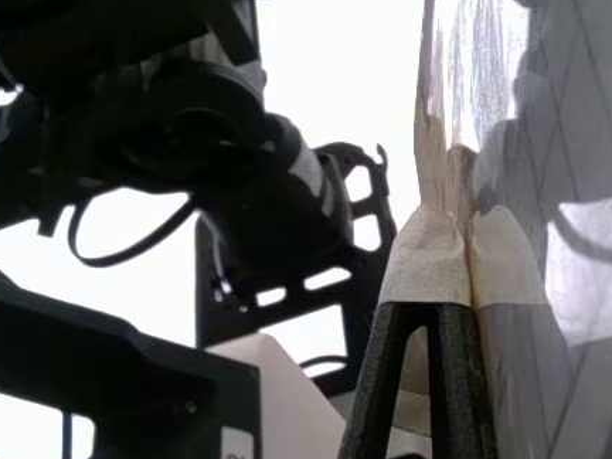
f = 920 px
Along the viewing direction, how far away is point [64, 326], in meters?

Roughly 0.251 meters.

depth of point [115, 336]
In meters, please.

Roughly 0.257 meters.

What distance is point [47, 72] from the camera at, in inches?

Roughly 18.6 inches.

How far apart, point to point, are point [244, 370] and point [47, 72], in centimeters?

Roughly 25.6 centimeters.

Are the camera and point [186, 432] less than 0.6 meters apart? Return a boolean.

True

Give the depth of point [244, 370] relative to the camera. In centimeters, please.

Roughly 27.5 centimeters.

